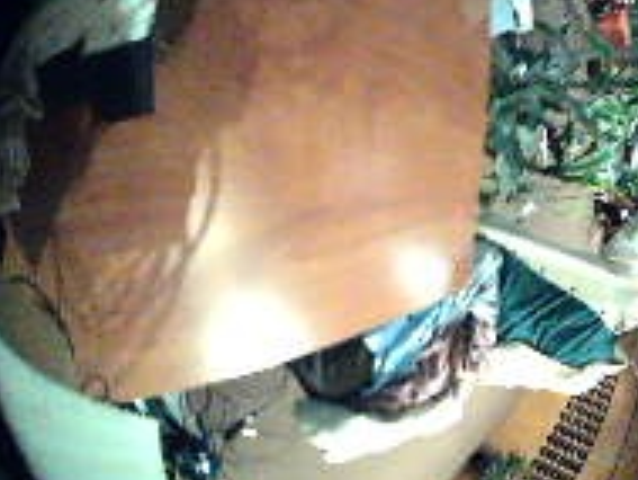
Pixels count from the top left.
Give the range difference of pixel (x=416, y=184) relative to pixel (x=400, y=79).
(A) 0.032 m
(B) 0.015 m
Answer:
A
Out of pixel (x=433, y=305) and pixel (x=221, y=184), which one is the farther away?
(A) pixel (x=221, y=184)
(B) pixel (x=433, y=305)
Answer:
B
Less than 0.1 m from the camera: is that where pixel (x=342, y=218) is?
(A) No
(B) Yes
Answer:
A
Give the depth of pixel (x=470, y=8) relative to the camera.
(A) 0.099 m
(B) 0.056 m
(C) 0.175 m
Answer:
C
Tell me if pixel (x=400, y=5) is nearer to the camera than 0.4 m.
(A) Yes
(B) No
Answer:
A
